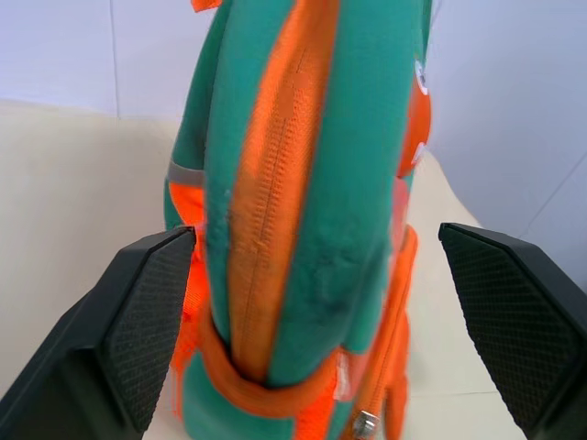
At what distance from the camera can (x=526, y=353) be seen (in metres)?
0.068

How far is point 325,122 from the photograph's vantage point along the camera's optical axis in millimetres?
82

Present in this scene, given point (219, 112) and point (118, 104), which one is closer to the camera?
point (219, 112)

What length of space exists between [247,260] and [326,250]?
0.018 m

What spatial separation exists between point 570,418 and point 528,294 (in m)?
0.021

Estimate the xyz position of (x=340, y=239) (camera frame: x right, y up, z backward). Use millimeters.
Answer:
(12, -5, -82)

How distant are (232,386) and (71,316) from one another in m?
0.048

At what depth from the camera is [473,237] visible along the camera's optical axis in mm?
86

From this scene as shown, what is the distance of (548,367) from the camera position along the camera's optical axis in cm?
6.2

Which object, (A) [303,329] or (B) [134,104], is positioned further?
(B) [134,104]

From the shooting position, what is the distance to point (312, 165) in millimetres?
81

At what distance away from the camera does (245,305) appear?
0.087 meters

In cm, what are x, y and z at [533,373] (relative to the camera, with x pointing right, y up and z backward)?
(4.5, -2.8, -6.6)

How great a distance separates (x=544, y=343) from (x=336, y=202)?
0.047 meters

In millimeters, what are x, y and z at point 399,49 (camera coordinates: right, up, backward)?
(26, 40, -84)

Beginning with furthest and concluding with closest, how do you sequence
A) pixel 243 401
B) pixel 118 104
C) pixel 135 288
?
1. pixel 118 104
2. pixel 243 401
3. pixel 135 288

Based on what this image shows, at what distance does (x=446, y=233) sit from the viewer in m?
0.095

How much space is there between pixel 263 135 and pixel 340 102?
19mm

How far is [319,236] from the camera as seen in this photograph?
3.20 inches

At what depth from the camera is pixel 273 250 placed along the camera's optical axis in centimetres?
8.2

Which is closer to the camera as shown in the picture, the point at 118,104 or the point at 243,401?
the point at 243,401

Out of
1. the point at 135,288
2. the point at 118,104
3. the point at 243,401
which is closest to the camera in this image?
the point at 135,288

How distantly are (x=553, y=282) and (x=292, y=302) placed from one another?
52 mm
